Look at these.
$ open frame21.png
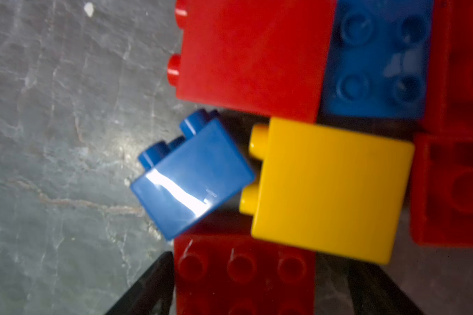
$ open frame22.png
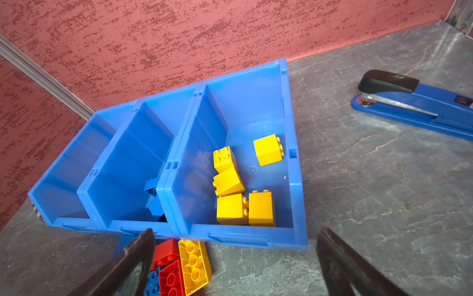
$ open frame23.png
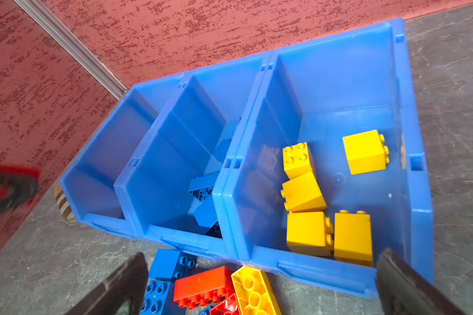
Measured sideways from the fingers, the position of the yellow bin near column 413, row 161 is 10.4 cm to the right.
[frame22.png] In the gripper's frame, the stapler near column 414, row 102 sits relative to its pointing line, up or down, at 3.4 cm up.
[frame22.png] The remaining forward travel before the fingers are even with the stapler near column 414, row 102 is 17.2 cm.
